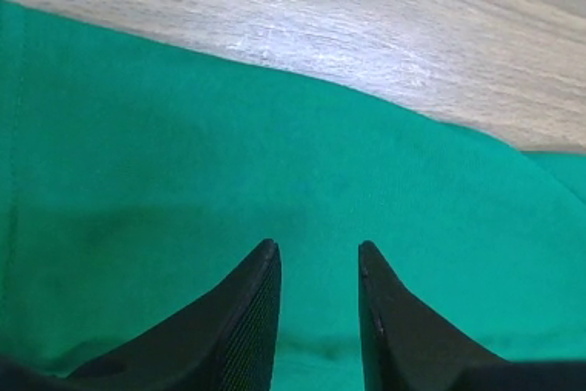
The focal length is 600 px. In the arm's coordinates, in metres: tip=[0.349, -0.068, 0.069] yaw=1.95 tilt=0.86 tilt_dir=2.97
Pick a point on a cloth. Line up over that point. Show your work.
Cloth: pixel (93, 170)
Going straight down, the gripper lands at: (240, 213)
Gap right in the picture ~ -0.044 m
Gap up in the picture ~ 0.017 m
Picture right, in the arm's axes = (cos(yaw), sin(yaw)) = (cos(1.95), sin(1.95)) = (-0.370, 0.929)
Picture up, in the arm's axes = (-sin(yaw), cos(yaw)) = (-0.929, -0.370)
Move = gap right * picture right + gap up * picture up = -0.044 * (-0.370, 0.929) + 0.017 * (-0.929, -0.370) = (0.000, -0.047) m
Target = tip + move = (0.349, -0.068) + (0.000, -0.047) = (0.349, -0.115) m
Distance to move = sqrt(0.000**2 + (-0.047)**2) = 0.047 m
Lined up already (within 0.02 m)? 0.047 >= 0.02, so no
